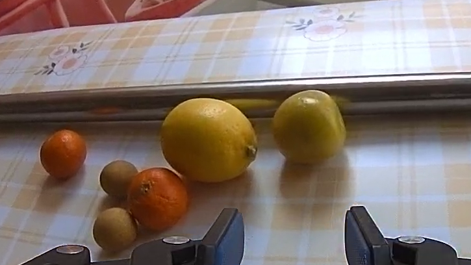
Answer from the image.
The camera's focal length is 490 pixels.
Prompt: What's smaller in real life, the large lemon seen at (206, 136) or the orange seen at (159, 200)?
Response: The orange

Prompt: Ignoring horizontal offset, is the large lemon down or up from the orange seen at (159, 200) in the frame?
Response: Up

